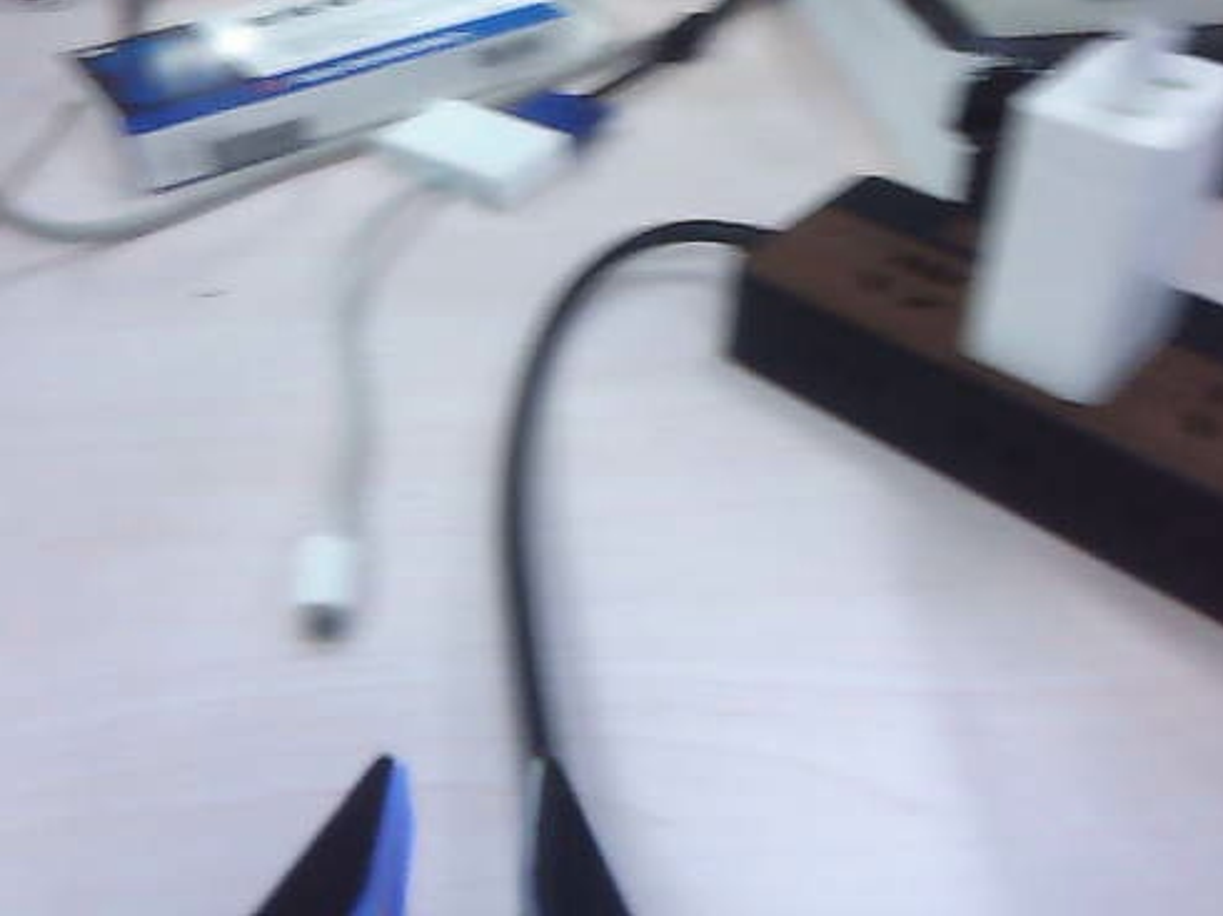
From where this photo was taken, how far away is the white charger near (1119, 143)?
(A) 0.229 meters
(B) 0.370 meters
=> A
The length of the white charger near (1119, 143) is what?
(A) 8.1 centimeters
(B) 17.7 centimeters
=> A
